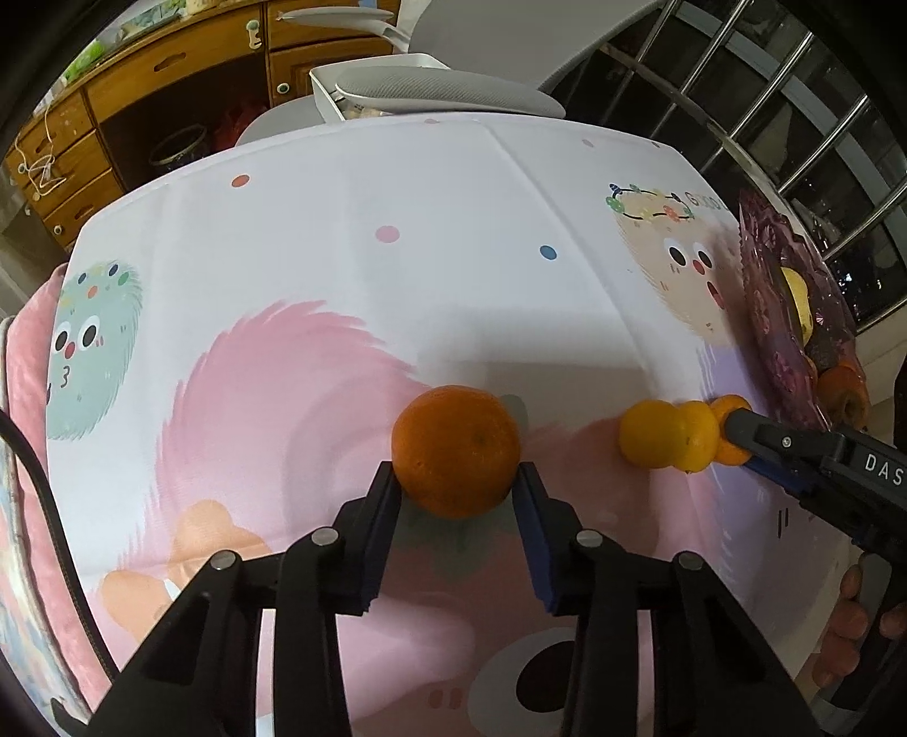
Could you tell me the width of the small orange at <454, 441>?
About 1.6 in across.
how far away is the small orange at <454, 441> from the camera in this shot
Estimated at 4.1 in.
